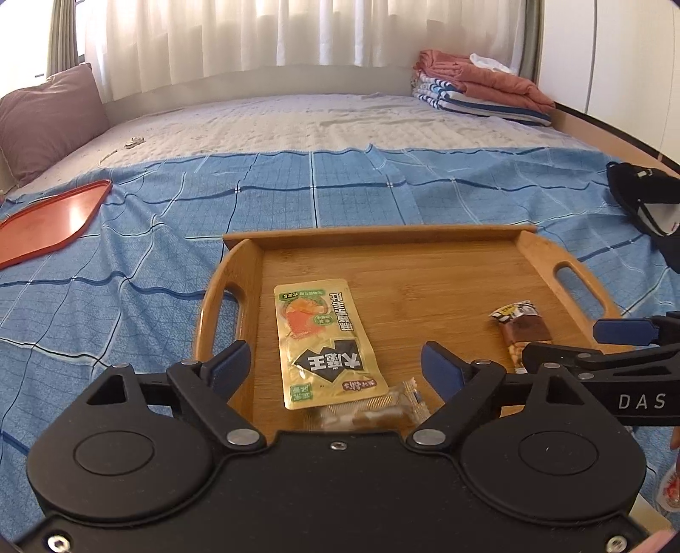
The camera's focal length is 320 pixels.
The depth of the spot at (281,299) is twenty-six centimetres.
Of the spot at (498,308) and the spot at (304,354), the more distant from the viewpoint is the spot at (498,308).
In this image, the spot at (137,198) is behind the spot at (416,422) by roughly twenty-four centimetres.
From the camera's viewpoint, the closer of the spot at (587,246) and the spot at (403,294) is the spot at (403,294).
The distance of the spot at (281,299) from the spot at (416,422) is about fifteen centimetres.
